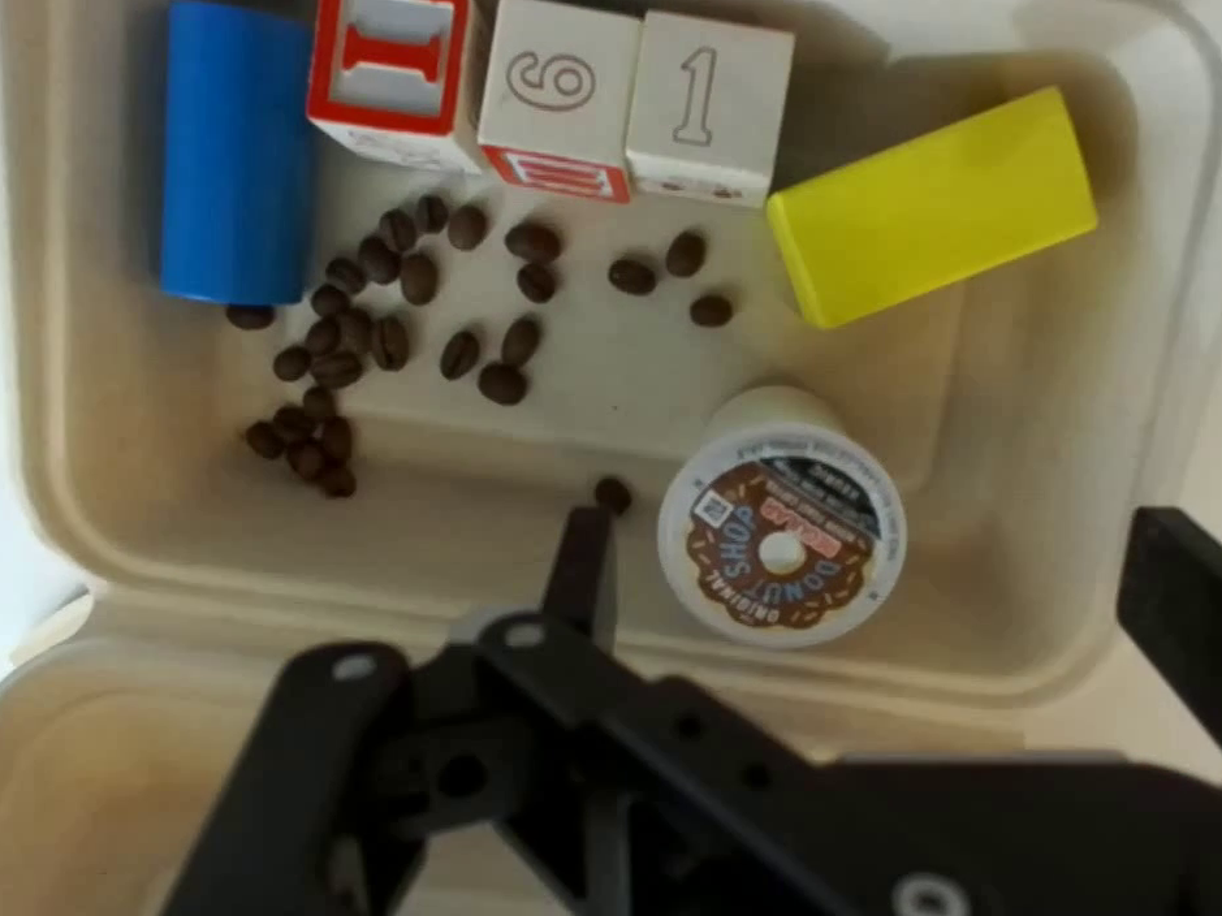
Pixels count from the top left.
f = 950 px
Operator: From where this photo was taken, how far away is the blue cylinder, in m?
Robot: 0.202
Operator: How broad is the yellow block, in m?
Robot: 0.030
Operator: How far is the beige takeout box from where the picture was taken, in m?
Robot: 0.200
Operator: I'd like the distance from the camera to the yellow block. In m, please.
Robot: 0.191
